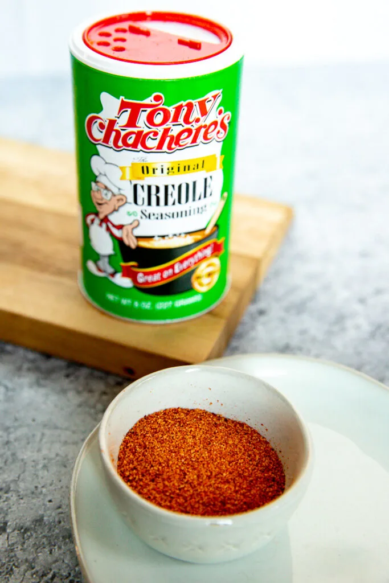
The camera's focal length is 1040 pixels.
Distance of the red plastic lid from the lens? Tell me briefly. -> The depth is 42.3 cm.
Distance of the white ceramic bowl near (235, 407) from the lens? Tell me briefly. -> The depth is 38.5 cm.
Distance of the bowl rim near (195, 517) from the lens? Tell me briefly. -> The depth is 33.2 cm.
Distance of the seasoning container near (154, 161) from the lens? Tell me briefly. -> The depth is 41.6 cm.
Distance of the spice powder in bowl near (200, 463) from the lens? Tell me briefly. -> The depth is 36.9 cm.
